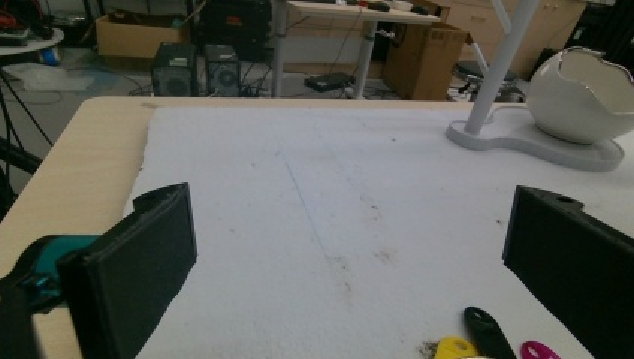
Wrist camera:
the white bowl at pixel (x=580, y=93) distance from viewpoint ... 39 centimetres
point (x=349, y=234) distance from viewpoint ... 25 centimetres
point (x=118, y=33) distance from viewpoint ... 204 centimetres
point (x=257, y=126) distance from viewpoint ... 38 centimetres
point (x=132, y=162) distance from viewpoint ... 32 centimetres
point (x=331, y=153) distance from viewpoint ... 35 centimetres
